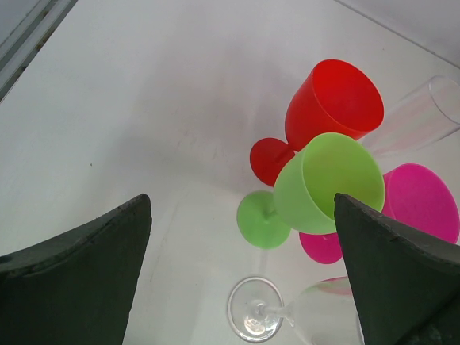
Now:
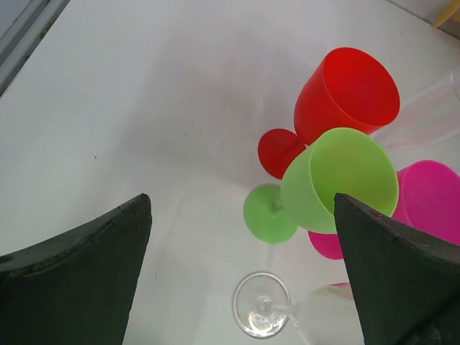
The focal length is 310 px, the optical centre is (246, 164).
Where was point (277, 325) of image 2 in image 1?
[271, 329]
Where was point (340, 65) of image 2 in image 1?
[328, 76]
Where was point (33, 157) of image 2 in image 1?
[29, 165]
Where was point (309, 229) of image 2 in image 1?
[304, 232]
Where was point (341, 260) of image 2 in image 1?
[335, 263]
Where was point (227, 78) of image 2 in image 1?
[219, 89]
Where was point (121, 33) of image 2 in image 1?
[117, 46]
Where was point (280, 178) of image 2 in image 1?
[271, 184]
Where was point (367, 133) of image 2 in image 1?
[355, 138]
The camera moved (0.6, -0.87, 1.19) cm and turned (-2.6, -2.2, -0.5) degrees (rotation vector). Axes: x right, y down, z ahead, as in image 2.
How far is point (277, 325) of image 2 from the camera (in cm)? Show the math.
Same point in image 1: (271, 329)
Lens distortion: small
With the camera's turn undone = (271, 329) rotated by (2.6, 2.2, 0.5) degrees = (281, 312)
Parallax in y = 312 - 325 = -13 px
Pixels from centre = 312 - 164 = 148 px
Depth = (focal length * move down - pixels from centre * move ahead) / parallax = (310 * (-0.87) - 148 * 1.19) / (-13) = (-269.7 - 176.12) / (-13) = -445.82 / (-13) = 34.3 cm
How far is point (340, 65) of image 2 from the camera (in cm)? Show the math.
Same point in image 1: (328, 76)
Lens distortion: small
With the camera's turn undone = (328, 76) rotated by (2.6, 2.2, 0.5) degrees = (343, 60)
Parallax in y = 60 - 65 = -5 px, too small to triangulate
Depth: about 29.9 cm
